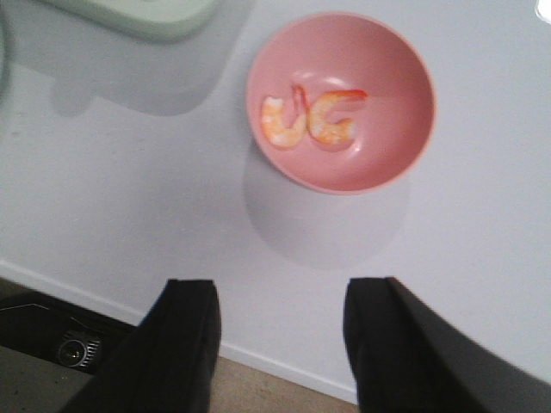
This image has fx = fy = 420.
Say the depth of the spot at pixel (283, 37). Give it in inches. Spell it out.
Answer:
twelve inches
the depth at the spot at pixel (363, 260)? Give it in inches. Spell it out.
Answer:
thirteen inches
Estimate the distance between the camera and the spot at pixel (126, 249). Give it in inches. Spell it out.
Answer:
twelve inches
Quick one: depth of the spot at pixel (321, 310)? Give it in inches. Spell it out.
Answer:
thirteen inches
